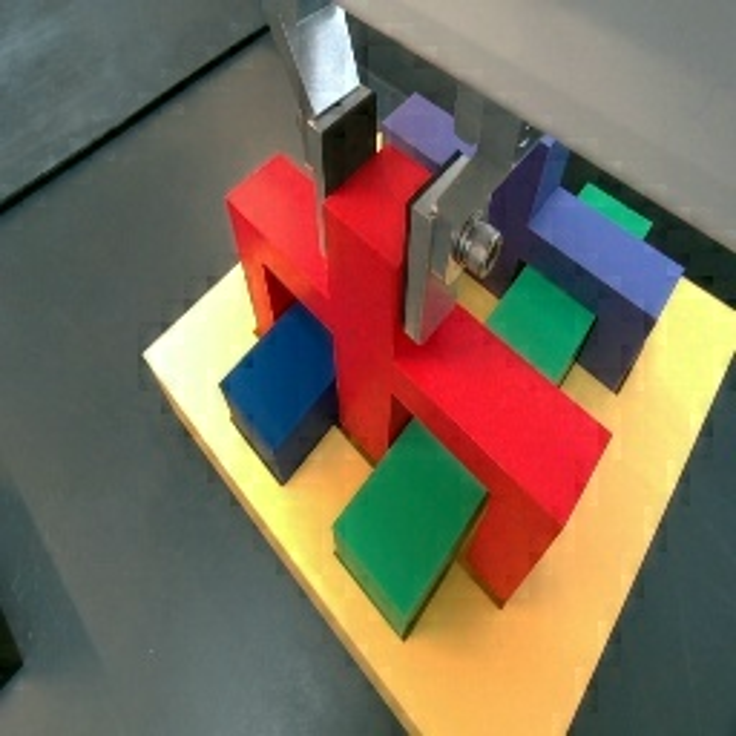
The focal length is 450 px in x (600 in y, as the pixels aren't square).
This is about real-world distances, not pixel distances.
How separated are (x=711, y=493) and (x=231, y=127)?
41.4 cm

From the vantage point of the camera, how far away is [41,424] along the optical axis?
0.933 ft

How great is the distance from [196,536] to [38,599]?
0.280ft

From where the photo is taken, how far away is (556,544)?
0.630ft

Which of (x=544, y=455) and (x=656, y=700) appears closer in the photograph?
(x=544, y=455)

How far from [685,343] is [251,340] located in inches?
9.03

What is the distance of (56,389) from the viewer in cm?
29.5

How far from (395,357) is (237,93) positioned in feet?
1.19

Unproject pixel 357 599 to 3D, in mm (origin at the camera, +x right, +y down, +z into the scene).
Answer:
(-1, 72, 185)

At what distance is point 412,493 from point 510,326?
0.255ft

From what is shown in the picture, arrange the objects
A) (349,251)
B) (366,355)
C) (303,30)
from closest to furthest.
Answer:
1. (303,30)
2. (349,251)
3. (366,355)

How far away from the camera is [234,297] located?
0.25 meters

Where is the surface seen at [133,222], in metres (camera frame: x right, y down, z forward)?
(-0.182, -0.087, 0.358)

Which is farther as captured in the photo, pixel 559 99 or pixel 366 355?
pixel 366 355

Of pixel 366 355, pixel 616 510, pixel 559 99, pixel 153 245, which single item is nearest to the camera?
pixel 559 99

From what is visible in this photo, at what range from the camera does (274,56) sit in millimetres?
453

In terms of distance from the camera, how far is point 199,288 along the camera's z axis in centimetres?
32.8

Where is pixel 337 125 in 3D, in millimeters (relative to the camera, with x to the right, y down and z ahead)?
(-6, -53, 130)

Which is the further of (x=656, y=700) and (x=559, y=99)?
(x=656, y=700)

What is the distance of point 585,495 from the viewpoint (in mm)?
201

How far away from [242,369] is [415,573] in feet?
0.32

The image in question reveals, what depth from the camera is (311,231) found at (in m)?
0.18

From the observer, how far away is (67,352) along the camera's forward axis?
0.31 meters
